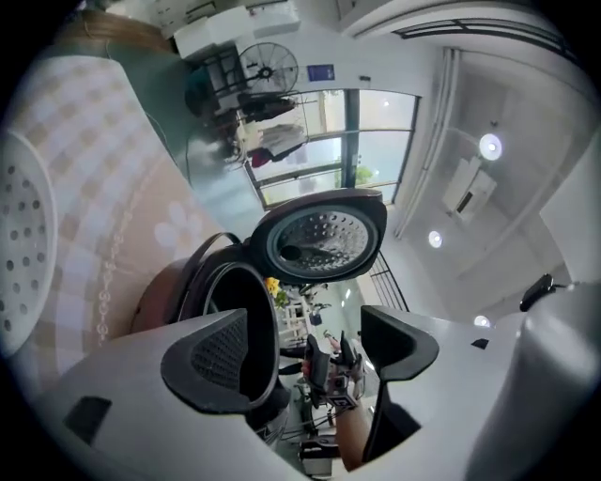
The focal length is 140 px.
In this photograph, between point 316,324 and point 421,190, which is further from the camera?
point 421,190

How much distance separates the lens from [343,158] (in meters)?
3.136

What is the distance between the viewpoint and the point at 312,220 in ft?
0.768

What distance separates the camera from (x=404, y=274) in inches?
172.86

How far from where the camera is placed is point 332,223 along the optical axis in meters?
0.242

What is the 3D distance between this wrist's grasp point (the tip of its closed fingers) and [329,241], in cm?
18.1

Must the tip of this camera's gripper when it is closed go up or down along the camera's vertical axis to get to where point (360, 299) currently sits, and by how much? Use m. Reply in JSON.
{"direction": "down", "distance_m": 1.982}

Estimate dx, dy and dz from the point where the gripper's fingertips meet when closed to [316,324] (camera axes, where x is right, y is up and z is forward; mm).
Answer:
(200, -1544, 2314)

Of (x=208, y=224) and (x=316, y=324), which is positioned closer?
(x=208, y=224)

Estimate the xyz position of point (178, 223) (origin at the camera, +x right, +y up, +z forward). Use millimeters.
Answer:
(-329, 42, 296)

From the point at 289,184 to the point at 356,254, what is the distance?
11.715ft

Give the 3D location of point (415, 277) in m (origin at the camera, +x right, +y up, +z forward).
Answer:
(3.922, -1.373, 4.266)

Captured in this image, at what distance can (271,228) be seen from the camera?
23.2 centimetres

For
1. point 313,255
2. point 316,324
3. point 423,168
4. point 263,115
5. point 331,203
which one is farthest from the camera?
point 423,168

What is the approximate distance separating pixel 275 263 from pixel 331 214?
152mm

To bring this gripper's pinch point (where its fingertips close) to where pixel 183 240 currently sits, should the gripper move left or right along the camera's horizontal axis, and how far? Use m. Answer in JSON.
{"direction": "left", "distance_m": 0.326}

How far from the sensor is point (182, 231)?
1.004 feet

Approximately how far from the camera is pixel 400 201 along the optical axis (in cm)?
433.3

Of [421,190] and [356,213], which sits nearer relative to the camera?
[356,213]

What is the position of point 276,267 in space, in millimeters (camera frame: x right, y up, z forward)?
(-62, -60, 298)

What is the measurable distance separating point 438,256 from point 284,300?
5.731m

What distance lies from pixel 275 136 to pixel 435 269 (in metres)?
6.201

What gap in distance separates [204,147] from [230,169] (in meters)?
0.765

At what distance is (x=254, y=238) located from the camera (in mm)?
244

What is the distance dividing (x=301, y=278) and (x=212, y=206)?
182.6 cm

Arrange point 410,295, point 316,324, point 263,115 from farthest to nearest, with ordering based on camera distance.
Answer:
point 410,295, point 316,324, point 263,115

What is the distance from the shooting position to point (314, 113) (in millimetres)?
2269
